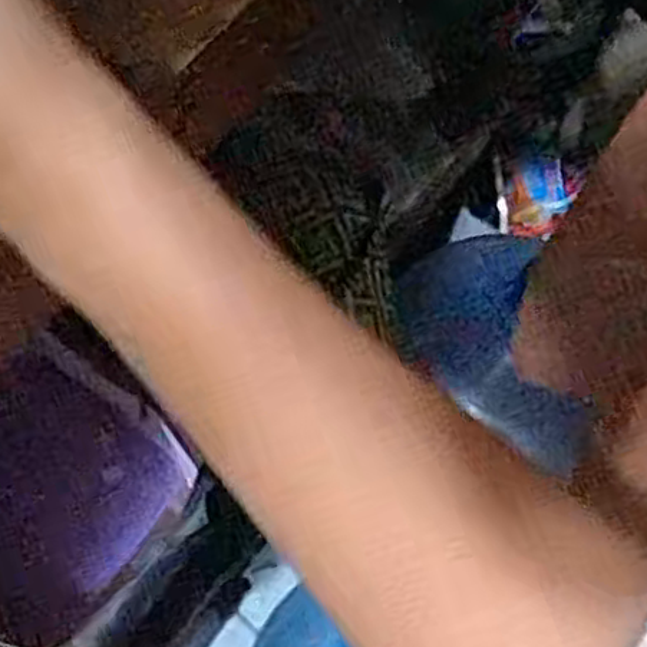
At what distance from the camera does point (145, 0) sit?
0.420 metres

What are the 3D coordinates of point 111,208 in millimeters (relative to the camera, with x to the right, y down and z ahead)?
(-49, -26, 210)

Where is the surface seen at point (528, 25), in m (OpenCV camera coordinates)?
(0.191, -0.280, 0.888)

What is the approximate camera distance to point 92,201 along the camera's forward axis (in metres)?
0.208

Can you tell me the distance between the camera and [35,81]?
19.9 cm

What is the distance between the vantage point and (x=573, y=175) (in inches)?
47.44

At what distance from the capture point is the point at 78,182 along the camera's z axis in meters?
0.206

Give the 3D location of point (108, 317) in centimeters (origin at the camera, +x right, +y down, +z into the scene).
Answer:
(-5.1, -0.1, 21.6)

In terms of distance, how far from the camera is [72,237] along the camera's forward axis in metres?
0.209

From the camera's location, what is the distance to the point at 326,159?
92.1 cm

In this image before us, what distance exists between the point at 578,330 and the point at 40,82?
40.8cm

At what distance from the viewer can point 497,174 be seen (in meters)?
1.196

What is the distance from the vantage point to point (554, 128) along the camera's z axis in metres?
1.185

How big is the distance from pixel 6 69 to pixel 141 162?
0.117ft

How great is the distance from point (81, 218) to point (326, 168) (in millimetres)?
732

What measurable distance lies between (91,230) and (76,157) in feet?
0.055
